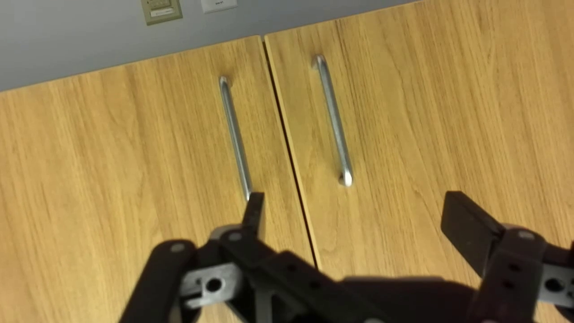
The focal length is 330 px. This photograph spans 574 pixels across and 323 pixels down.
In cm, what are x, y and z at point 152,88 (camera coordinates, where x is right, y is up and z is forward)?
(-11.8, 6.4, 28.6)

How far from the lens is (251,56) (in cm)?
28.9

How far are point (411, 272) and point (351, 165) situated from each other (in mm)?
108

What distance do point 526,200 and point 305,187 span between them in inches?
7.74

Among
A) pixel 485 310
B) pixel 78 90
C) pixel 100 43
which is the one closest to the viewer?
pixel 485 310

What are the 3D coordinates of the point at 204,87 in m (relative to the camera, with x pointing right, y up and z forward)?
(-0.073, 0.065, 0.288)

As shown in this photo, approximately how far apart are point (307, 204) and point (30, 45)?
680mm

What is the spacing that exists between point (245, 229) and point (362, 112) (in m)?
0.200

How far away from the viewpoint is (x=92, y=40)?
64.3cm

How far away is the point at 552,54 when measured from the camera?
291 millimetres

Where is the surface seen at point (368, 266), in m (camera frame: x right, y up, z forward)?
(0.070, -0.092, 0.288)

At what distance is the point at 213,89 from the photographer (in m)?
0.288

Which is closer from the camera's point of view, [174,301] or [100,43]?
[174,301]

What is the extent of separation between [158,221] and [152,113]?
0.311 feet

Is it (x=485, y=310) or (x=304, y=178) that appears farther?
(x=304, y=178)

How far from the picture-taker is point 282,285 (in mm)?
85

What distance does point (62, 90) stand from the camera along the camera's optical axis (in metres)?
0.284

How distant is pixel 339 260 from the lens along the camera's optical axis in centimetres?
28.8

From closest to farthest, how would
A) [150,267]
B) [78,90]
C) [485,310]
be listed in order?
[485,310] → [150,267] → [78,90]

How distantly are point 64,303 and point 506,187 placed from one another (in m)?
0.398

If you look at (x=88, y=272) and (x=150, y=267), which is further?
(x=88, y=272)

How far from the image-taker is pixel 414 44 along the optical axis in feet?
0.954

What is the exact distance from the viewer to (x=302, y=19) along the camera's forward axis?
2.138 feet
